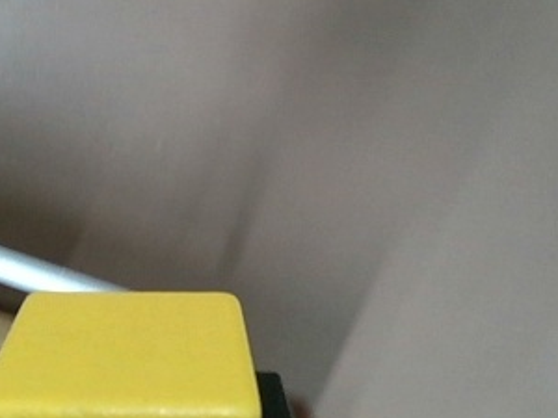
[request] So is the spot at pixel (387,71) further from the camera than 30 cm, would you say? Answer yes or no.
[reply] yes
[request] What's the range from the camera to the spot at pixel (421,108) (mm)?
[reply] 459 mm
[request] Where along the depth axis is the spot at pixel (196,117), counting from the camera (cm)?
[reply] 43.4 cm
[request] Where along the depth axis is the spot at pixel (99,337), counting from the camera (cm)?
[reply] 15.6 cm
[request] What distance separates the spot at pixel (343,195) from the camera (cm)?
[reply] 46.7 cm
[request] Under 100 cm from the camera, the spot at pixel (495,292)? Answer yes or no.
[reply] yes
